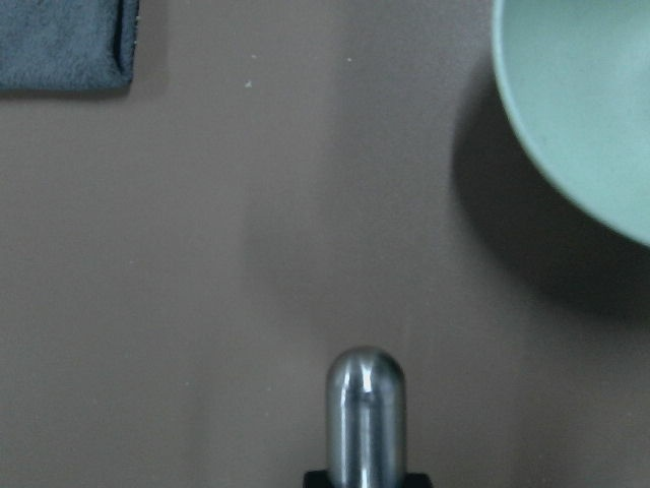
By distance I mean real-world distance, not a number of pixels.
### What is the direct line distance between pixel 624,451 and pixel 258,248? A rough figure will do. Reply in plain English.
Looks like 165 mm.

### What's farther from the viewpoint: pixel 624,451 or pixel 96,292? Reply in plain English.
My answer is pixel 96,292.

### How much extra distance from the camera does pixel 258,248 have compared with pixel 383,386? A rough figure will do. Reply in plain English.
Looks like 84 mm.

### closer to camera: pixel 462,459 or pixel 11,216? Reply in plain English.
Pixel 462,459.

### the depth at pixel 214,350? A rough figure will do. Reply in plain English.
That's 214 mm.

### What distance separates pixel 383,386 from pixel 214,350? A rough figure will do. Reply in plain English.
110 mm or so.

